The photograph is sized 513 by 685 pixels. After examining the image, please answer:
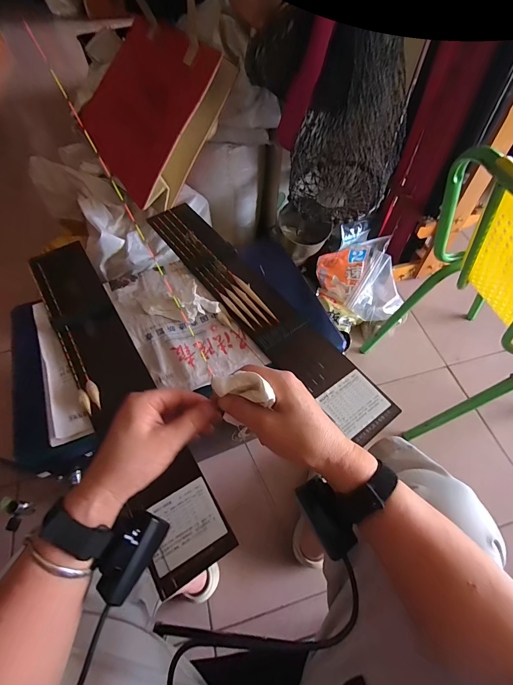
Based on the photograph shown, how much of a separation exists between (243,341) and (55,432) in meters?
0.30

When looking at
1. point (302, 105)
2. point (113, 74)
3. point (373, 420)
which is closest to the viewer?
point (373, 420)

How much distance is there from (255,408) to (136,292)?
393 millimetres

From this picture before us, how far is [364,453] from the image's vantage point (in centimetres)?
28.8

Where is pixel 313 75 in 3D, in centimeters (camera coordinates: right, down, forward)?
(11.5, -53.4, 64.2)

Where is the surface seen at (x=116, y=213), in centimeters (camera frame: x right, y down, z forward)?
(-39.4, -36.4, 90.6)

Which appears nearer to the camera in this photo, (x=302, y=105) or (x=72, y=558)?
(x=72, y=558)

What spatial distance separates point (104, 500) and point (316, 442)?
18.3 centimetres

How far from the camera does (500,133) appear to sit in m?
0.73

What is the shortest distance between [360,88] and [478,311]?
0.76m

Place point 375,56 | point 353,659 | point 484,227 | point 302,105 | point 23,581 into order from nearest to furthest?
1. point 23,581
2. point 353,659
3. point 484,227
4. point 375,56
5. point 302,105

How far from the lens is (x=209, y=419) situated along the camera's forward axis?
32.9 centimetres

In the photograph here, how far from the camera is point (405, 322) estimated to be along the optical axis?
1037 mm

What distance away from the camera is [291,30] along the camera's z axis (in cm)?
68.8

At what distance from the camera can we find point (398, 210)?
1072 millimetres

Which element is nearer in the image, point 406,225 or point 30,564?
point 30,564

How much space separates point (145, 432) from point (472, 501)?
0.34 metres

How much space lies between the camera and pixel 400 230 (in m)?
1.07

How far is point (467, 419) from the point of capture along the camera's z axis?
2.941 feet

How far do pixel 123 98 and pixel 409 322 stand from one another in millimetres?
1027

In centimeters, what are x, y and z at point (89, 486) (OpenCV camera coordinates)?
(-13.9, 11.9, 26.7)

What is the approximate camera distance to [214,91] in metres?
0.68

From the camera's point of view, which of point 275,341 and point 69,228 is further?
point 69,228
